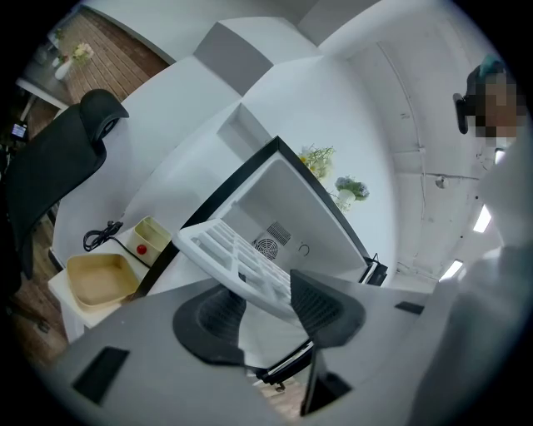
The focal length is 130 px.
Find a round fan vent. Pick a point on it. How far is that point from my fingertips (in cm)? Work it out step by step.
Where the fingertips would meet: pixel (275, 269), depth ≈ 11.0 cm
Round fan vent: pixel (267, 247), depth ≈ 39.3 cm
Forward = object depth - fingertip depth = 39.3 - 11.0 = 28.3 cm
Right of the fingertips ≈ -0.5 cm
Down from the fingertips ≈ 6.3 cm
Total distance = sqrt(forward^2 + right^2 + down^2) = sqrt(28.3^2 + (-0.5)^2 + 6.3^2) = 29.0 cm
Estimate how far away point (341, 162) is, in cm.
80.0
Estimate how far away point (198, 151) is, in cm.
55.7
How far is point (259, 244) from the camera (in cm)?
39.0
